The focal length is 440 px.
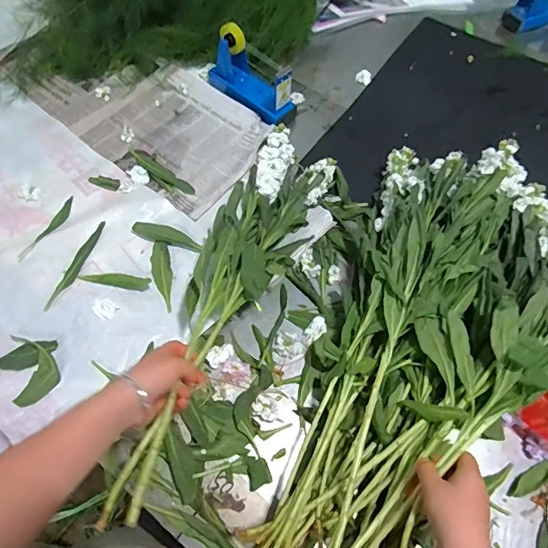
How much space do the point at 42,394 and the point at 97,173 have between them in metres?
0.412

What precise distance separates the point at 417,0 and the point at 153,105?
2.387 ft

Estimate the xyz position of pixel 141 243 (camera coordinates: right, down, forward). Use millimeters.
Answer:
(-225, -51, 753)

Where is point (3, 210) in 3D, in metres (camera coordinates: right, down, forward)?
(-0.469, -0.110, 0.769)

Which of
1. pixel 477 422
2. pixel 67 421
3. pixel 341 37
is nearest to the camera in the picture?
pixel 67 421

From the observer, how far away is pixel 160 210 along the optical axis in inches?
31.20

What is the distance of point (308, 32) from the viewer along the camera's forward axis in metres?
1.007

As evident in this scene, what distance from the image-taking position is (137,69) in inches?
37.96

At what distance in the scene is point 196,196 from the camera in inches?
31.48

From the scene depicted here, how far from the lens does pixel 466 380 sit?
1.824 ft

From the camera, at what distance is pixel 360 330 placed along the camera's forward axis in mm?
620

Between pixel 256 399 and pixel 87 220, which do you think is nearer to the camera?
pixel 256 399

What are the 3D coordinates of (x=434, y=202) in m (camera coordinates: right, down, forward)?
(0.257, -0.115, 0.712)

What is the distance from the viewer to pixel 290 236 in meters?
0.768

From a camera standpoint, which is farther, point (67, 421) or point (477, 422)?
point (477, 422)

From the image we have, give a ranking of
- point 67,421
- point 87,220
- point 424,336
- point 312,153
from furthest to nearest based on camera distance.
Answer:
point 312,153, point 87,220, point 424,336, point 67,421

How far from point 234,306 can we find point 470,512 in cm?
36.7

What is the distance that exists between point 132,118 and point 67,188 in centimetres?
20.7

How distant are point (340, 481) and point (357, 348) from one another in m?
0.170

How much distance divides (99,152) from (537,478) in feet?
2.945

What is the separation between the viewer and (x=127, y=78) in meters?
0.958

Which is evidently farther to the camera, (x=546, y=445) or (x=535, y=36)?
(x=535, y=36)

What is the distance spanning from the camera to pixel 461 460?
0.504 meters
